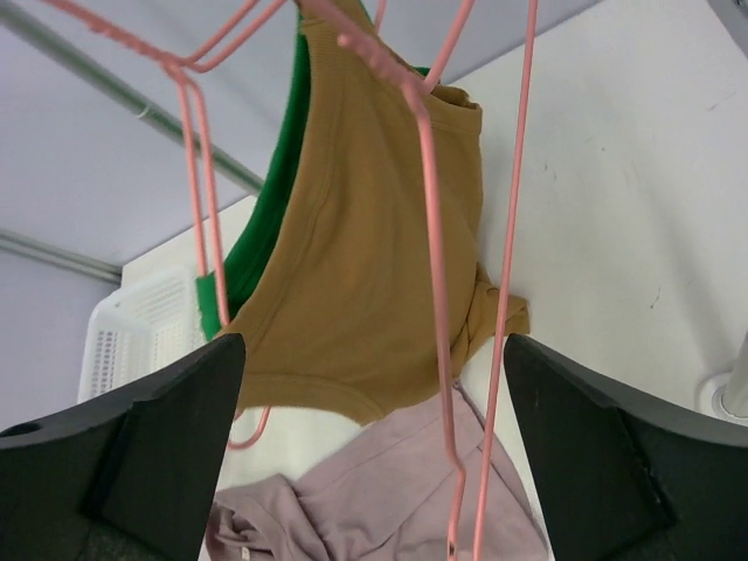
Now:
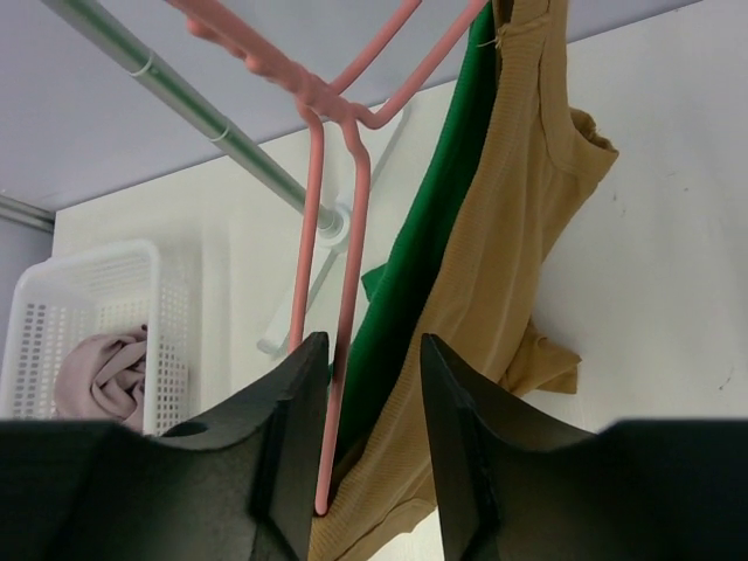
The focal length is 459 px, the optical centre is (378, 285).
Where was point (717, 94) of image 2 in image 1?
[618, 68]
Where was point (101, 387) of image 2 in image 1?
hidden
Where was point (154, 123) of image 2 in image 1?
[185, 176]
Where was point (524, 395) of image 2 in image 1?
[486, 340]
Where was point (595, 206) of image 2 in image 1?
[530, 176]
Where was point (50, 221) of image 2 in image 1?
[119, 274]
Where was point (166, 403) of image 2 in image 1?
hidden
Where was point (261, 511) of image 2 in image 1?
on the gripper
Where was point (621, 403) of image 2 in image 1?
[567, 335]
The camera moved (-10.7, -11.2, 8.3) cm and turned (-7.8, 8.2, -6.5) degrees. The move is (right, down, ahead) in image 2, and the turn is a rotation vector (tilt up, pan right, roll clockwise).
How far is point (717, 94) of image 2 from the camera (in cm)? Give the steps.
Match in image 1: (618, 68)
Lens distortion: small
Without the rotation = (618, 68) rotated by (7.8, -8.2, 6.5) degrees = (579, 30)
Shift in x = 579 - 717 = -138 px
Pixels from centre = 579 - 378 = 201 px
Depth = (focal length × move right - pixels from centre × move ahead) / shift = (459 × (-10.7) - 201 × 8.3) / (-138) = (-4911.3 - 1668.3) / (-138) = -6579.6 / (-138) = 47.7 cm
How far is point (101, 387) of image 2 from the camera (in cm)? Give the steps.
Match in image 1: hidden, so can't triangulate
Depth by eye ≈ 55.9 cm
